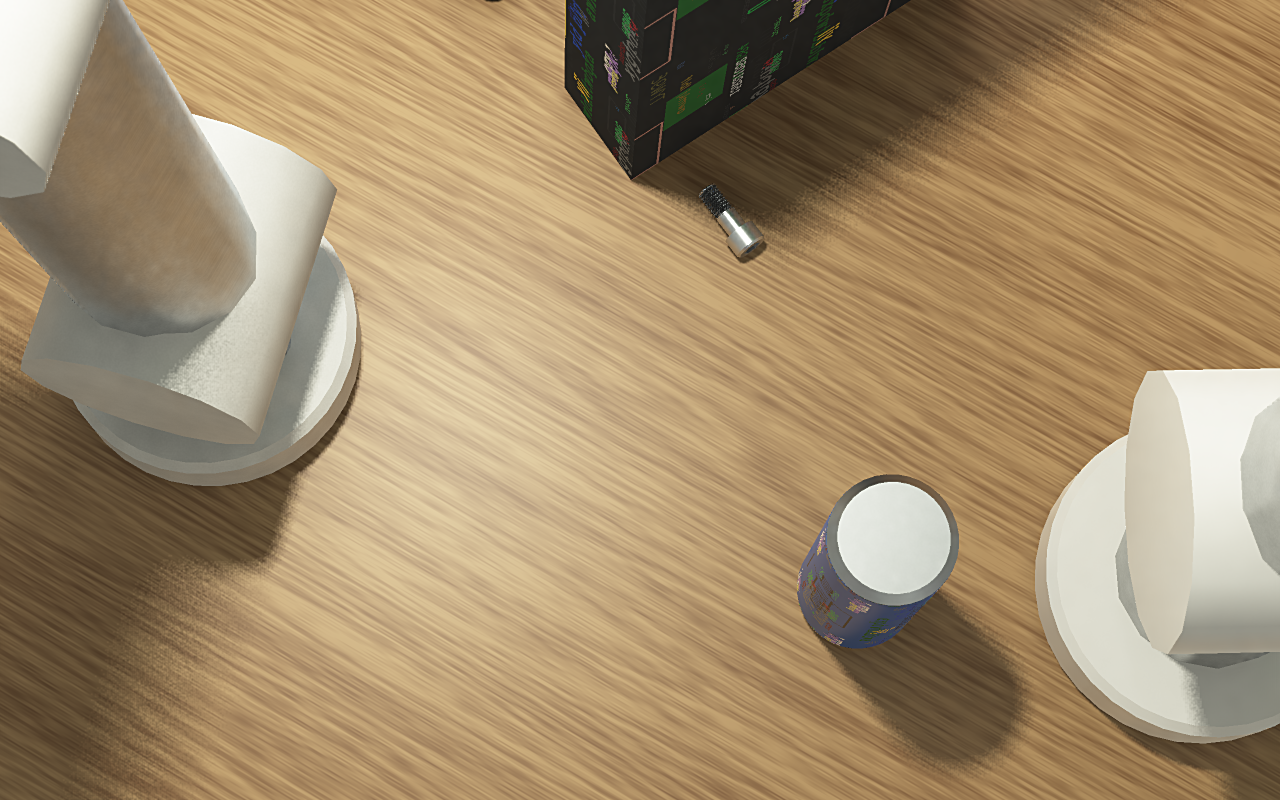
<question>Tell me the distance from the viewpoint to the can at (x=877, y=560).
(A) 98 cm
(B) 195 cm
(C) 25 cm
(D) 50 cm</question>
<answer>(A) 98 cm</answer>
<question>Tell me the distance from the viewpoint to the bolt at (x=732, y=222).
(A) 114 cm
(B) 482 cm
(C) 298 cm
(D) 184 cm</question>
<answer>(A) 114 cm</answer>
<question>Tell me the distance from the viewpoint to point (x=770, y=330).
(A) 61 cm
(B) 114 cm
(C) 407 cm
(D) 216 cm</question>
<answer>(B) 114 cm</answer>
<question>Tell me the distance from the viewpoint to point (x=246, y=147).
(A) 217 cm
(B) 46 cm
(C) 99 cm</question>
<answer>(C) 99 cm</answer>
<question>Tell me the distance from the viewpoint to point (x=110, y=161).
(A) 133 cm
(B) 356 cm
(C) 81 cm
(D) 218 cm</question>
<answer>(C) 81 cm</answer>
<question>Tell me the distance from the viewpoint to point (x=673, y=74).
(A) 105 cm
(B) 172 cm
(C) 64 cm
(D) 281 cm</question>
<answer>(A) 105 cm</answer>
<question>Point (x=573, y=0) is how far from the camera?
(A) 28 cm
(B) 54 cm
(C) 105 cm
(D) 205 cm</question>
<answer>(C) 105 cm</answer>
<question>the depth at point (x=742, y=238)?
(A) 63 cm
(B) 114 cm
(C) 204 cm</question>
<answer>(B) 114 cm</answer>
